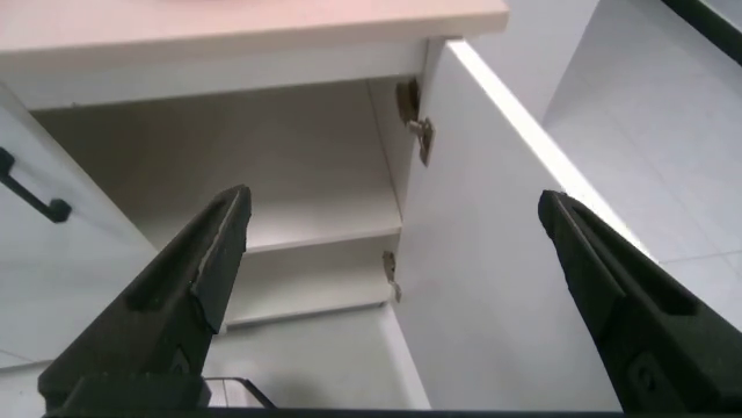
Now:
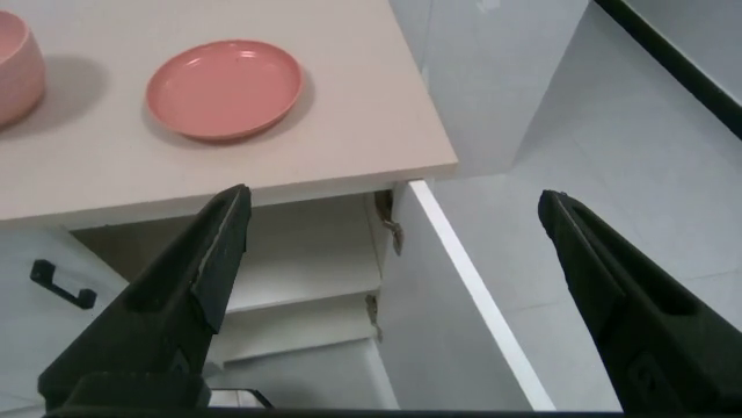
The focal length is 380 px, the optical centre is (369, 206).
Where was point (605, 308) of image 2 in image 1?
on the gripper
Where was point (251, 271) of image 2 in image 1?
[254, 210]
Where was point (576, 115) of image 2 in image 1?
[605, 81]
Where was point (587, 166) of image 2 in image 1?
[618, 132]
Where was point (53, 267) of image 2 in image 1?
[13, 159]
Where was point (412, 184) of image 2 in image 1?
[450, 44]
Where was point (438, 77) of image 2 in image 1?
hidden
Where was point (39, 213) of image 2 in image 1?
out of view
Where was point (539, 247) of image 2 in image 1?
hidden
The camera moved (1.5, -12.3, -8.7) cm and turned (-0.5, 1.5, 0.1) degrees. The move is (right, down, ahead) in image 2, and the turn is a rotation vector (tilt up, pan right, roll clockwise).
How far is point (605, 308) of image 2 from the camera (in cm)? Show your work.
Match in image 1: it moves with the camera, so can't triangulate
Depth by eye ≈ 8.7 cm
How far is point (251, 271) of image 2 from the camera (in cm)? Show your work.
Match in image 1: (254, 210)
Lens distortion: small
Corrected for the turn = (254, 210) rotated by (0.5, -1.5, -0.1) degrees = (243, 207)
Disparity in y = 207 - 271 = -64 px
Pixels from centre = 207 - 206 = 1 px
Depth = (focal length × move down - pixels from centre × move ahead) / disparity = (380 × (-12.3) - 1 × (-8.7)) / (-64) = (-4674 - (-8.7)) / (-64) = -4665.3 / (-64) = 72.9 cm
